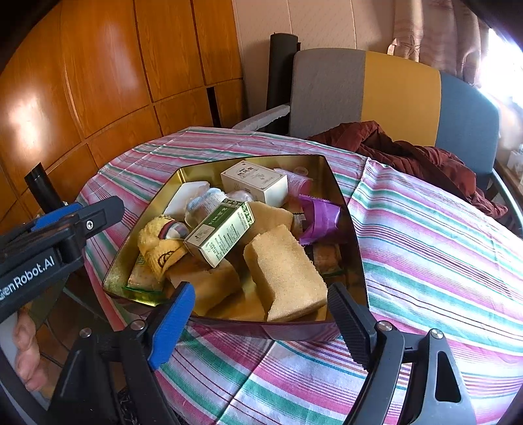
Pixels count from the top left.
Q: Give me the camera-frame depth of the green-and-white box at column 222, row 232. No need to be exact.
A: Approximately 0.19 metres
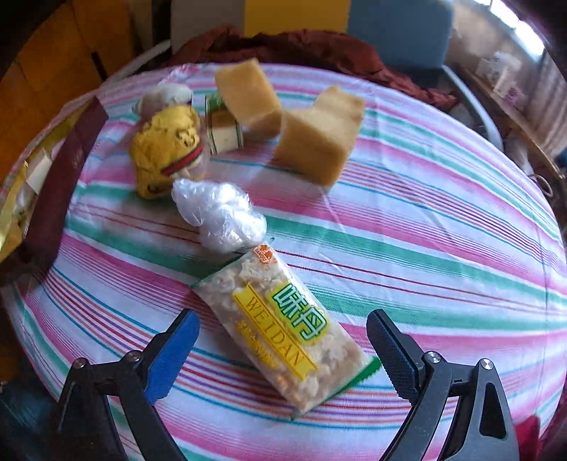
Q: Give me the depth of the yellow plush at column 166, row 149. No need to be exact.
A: Approximately 0.12 metres
